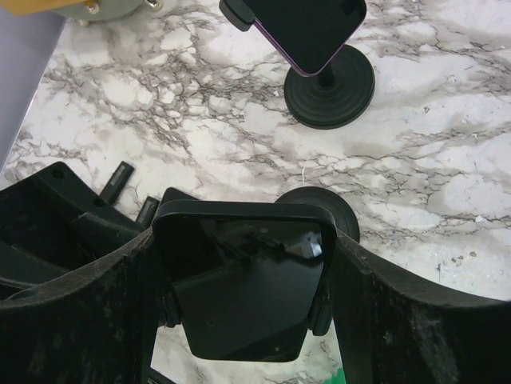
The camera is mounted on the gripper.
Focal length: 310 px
forward fingertip travel left to the phone stand seen at (x=325, y=100): 25.3 cm
